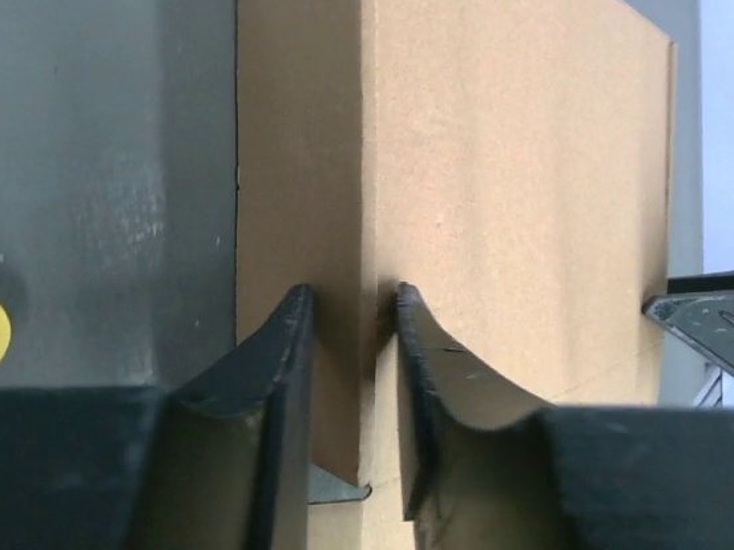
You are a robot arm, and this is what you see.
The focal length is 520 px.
The fingertips would draw level with the cardboard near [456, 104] after a forward move of 5.6cm.
The horizontal offset in the image from the tool tip to the cardboard is 3.1cm to the right.
